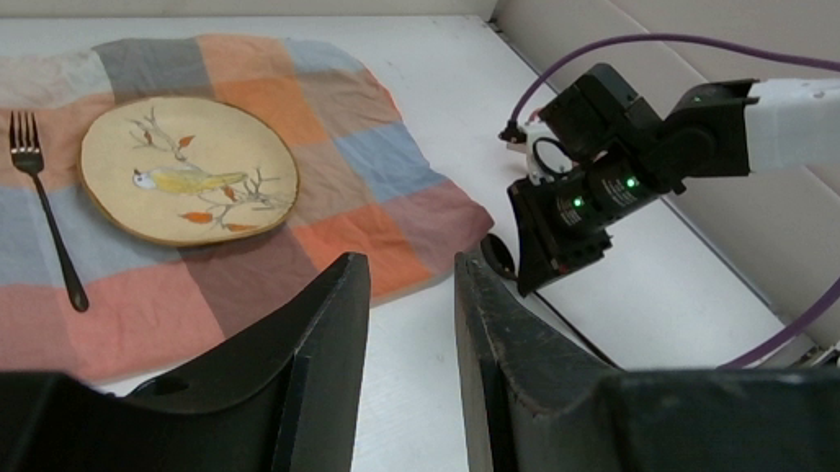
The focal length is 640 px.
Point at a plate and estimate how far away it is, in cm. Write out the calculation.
Position in the image: (187, 170)
Endpoints: (80, 171), (296, 171)
Size in pixels = 296 − 80 = 216 px
Physical size ≈ 19.2 cm
Depth = focal length × physical size ÷ size in pixels = 640 × 19.2 ÷ 216 = 56.9 cm
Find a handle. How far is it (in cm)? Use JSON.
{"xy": [74, 284], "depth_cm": 48.4}
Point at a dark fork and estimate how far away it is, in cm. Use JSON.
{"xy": [26, 154], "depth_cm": 54.6}
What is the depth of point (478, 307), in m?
0.10
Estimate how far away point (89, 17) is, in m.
0.73
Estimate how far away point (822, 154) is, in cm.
44.6
